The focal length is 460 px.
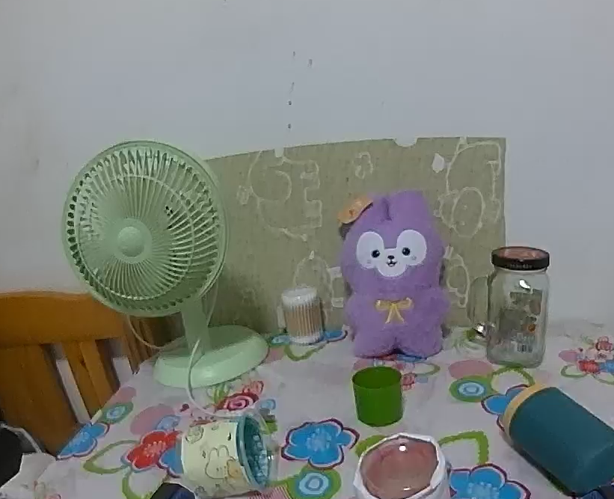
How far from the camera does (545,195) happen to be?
60.1 cm

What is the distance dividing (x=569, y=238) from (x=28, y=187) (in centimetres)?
94.3

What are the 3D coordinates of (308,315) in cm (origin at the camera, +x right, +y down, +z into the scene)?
(0.2, 9.6, 67.0)

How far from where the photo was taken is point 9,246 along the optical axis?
0.809 m

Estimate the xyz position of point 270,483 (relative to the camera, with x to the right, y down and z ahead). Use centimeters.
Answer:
(-3.9, 20.7, 37.7)

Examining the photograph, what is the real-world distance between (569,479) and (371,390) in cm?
20.9

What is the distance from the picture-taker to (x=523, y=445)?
0.342 metres

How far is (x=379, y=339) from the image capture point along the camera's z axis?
1.905 feet

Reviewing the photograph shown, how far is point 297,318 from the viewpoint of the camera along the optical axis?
2.197ft

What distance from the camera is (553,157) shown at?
588mm

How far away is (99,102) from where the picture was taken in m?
0.707

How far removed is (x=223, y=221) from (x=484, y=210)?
361 mm

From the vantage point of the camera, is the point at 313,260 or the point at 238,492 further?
the point at 313,260

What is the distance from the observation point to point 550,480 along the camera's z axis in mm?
313

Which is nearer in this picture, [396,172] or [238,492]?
[238,492]

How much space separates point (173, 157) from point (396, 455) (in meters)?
0.389

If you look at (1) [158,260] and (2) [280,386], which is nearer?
(1) [158,260]
